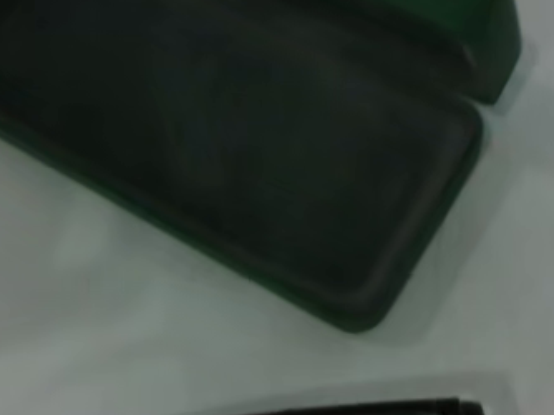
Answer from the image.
Determine whether the spot at <458, 367> is located at a distance greater than 0.41 metres from the camera. Reply YES or NO. Answer: NO
The spot at <135, 361> — depth? I need it in m. Answer: around 0.269 metres
The spot at <508, 115> — depth? I need it in m. Answer: around 0.281 metres
how far apart the spot at <508, 115> and the spot at <43, 175>
I need it in m. Answer: around 0.133 metres
